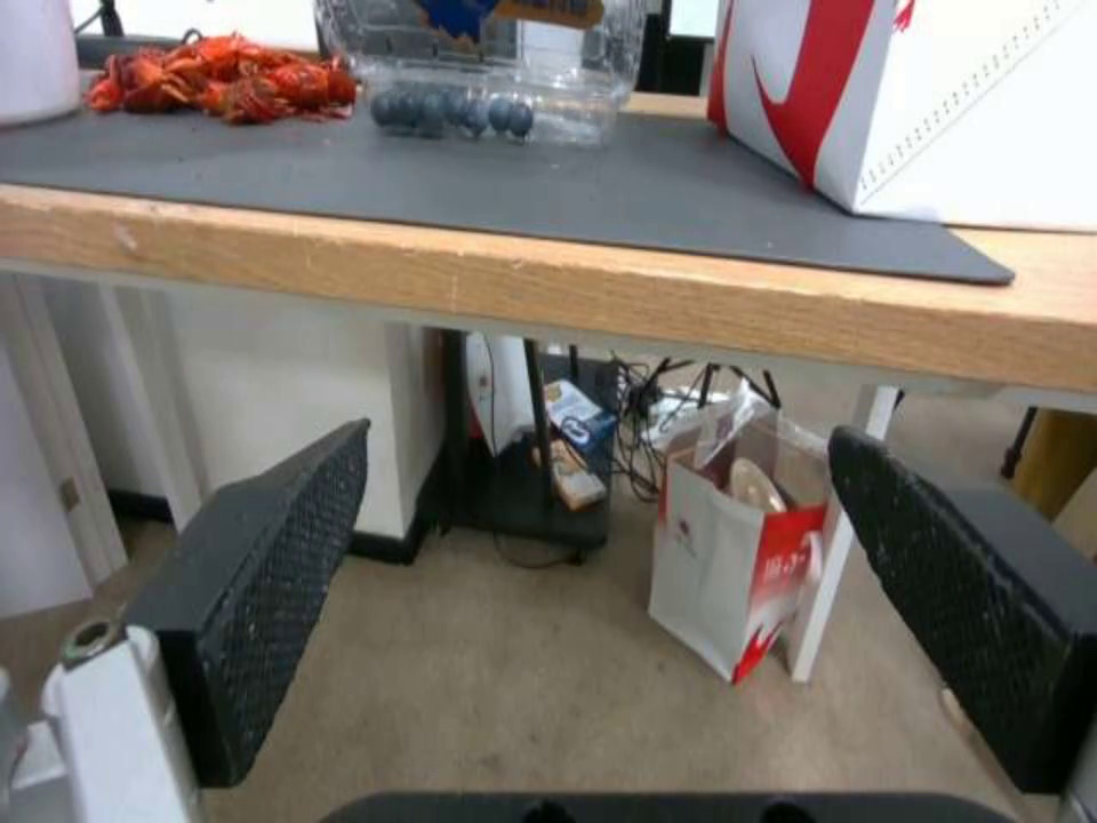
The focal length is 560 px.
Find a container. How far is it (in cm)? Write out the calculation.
Pixel: (504, 70)
Edges: (353, 72), (635, 72)
Span in pixels = 635 - 353 = 282 px
Actual span ≈ 20.2 cm
Depth = focal length * actual span / span in pixels = 560 * 20.2 / 282 = 40.1 cm
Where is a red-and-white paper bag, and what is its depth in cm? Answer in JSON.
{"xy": [923, 110], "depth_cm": 27.5}
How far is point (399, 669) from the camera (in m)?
1.082
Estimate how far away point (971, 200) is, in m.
0.292
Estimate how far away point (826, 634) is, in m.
1.145
